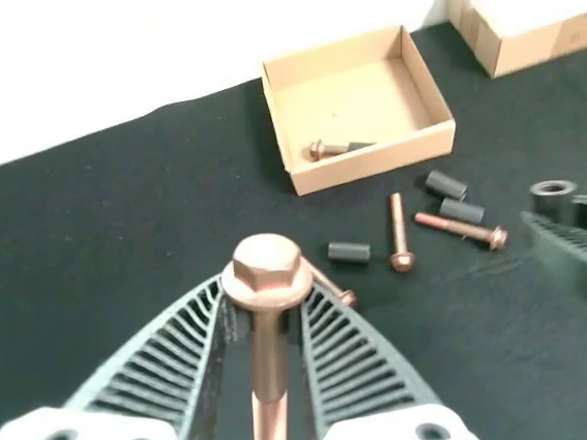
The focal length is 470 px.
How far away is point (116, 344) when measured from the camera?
16.77 inches

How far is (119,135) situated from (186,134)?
0.304 feet

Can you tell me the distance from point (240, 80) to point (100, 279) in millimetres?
277

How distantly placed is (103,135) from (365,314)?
40.2 cm

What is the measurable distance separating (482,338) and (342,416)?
0.306m

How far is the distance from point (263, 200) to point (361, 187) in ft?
0.326

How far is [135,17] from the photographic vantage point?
18.81 inches

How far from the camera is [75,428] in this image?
0.239 feet

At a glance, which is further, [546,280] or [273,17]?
[273,17]

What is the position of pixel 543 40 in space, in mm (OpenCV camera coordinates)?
(246, -177, 462)

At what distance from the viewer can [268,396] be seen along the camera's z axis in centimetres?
14.8

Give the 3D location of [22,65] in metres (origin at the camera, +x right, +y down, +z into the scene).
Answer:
(-0.281, -0.160, 0.494)

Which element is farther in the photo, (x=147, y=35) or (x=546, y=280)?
(x=147, y=35)

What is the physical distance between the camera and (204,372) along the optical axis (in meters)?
0.095

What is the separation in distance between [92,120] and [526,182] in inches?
18.83

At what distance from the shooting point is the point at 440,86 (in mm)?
498

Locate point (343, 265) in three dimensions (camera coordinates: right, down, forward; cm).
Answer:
(4.4, 4.1, 41.5)

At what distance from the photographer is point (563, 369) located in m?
0.329

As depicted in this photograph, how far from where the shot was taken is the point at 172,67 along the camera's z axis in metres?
0.532

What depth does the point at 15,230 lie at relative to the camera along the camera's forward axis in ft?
1.758
